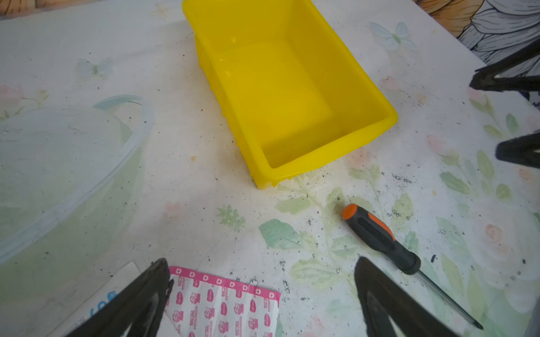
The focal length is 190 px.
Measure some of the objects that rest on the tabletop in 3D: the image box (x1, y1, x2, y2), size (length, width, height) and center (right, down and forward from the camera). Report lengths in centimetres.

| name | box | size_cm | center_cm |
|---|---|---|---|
| black and orange screwdriver | [342, 204, 483, 330] | [19.1, 2.5, 2.9] | [16.3, 10.6, 22.8] |

